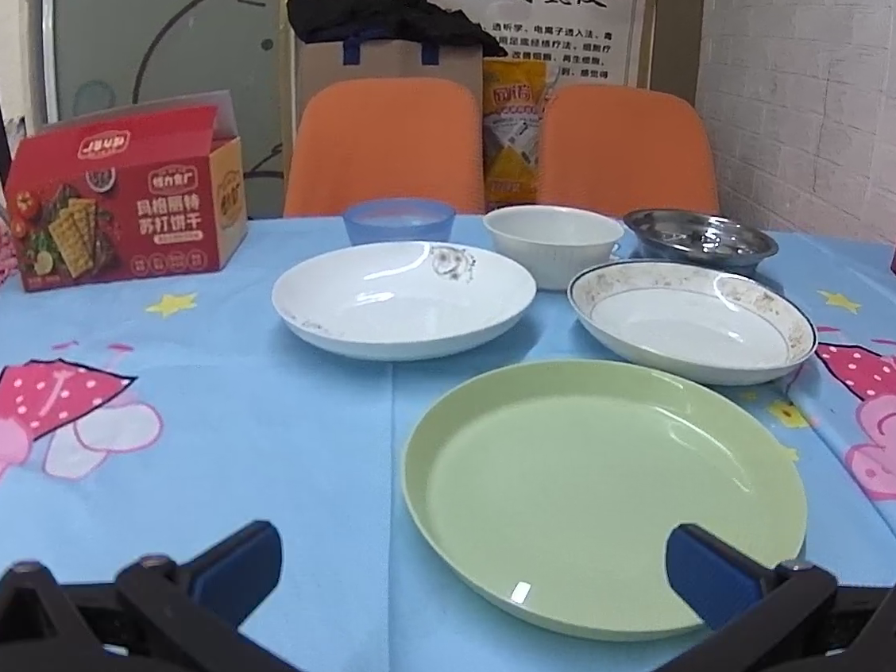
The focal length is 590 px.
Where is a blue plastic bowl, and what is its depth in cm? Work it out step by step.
Location: (436, 226)
Endpoints: (345, 222), (454, 218)
Apparent span = √((454 − 345)² + (222 − 218)²) = 109 px
Real span ≈ 9.2 cm
Distance from the camera = focal length × real span / apparent span = 590 × 9.2 / 109 = 49.8 cm
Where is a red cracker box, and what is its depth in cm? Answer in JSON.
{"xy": [132, 191], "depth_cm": 43.7}
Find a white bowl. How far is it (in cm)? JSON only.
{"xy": [379, 301], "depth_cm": 43.5}
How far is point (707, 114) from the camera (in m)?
1.333
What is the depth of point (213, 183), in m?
0.457
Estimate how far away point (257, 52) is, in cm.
130.9
